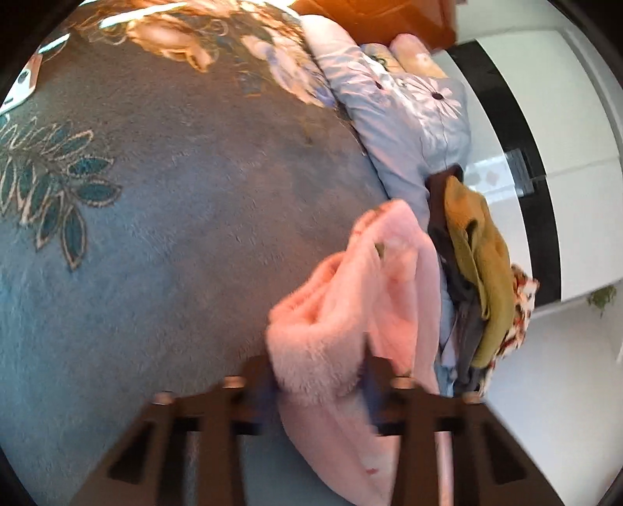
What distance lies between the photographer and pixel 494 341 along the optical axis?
1.169 ft

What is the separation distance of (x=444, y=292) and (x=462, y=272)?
58 mm

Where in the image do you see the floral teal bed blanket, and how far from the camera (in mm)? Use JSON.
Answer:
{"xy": [175, 234], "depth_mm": 100}

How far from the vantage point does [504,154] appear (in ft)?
3.342

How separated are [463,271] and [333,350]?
350 mm

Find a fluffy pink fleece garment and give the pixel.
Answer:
(362,311)

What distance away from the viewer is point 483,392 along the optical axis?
1.332ft

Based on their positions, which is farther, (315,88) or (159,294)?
(315,88)

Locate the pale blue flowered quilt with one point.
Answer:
(409, 129)

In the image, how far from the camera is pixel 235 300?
0.393ft

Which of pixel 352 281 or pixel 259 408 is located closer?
pixel 259 408

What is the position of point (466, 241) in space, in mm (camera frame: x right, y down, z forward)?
(231, -49, 311)

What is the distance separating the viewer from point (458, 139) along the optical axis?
0.650 metres

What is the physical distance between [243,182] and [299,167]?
0.072 metres

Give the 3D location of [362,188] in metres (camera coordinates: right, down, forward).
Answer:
(0.063, -0.113, 0.298)

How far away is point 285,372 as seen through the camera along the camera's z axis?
0.092 meters

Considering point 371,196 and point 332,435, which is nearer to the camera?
point 332,435

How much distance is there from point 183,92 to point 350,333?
188 millimetres

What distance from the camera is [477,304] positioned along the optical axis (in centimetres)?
34.8

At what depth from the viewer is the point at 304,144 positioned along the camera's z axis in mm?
216
